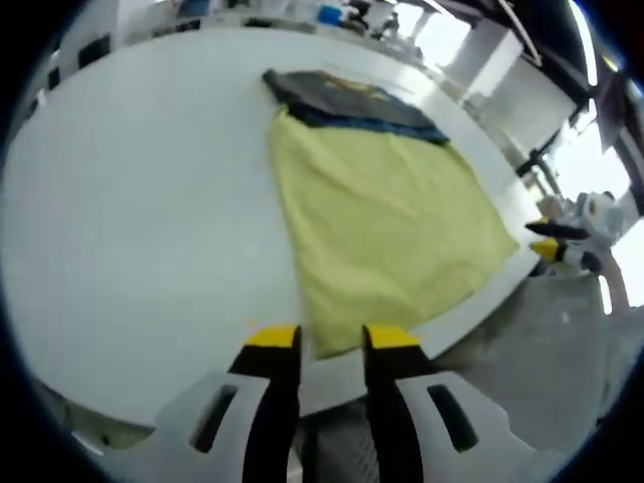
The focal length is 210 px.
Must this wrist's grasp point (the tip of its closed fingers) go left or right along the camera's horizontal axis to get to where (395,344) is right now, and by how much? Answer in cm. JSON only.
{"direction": "right", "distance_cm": 3.3}

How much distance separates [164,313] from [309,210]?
131mm

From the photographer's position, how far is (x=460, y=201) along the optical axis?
260 mm

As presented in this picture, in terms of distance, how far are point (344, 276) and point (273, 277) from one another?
0.160ft

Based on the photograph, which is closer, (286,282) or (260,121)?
(286,282)

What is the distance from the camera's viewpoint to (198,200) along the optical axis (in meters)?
0.14

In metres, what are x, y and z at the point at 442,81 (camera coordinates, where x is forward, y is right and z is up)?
(2.160, 1.615, 2.234)

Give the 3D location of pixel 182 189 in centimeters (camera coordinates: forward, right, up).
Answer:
(14.1, -11.9, 3.8)

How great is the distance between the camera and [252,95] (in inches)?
9.20

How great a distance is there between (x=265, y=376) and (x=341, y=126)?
265 millimetres

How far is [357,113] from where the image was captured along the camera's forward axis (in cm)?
27.1

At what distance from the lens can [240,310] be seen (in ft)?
0.39

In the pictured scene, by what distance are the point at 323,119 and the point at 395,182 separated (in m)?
0.12

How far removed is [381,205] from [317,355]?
5.58 inches

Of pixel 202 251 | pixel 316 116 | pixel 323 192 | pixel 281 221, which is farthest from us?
pixel 316 116

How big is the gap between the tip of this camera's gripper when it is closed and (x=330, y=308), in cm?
0.9

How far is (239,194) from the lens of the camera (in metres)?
0.16

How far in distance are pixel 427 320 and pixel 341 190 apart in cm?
13.5

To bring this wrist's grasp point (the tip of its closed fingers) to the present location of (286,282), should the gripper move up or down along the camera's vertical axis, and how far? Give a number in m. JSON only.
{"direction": "up", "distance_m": 0.020}

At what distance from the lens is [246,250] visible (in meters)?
0.14

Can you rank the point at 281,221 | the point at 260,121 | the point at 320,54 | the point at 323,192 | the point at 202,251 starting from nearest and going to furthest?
the point at 202,251 < the point at 281,221 < the point at 323,192 < the point at 260,121 < the point at 320,54

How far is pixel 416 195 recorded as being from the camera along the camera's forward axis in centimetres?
22.6

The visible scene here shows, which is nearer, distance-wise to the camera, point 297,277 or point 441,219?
point 297,277

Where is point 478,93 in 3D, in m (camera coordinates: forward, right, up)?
(2.497, 2.676, 2.580)

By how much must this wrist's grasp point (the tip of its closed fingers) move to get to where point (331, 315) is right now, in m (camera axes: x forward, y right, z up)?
(0.006, 0.004, 0.000)

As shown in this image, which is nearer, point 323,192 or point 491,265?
point 323,192

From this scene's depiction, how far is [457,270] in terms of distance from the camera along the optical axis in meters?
0.19
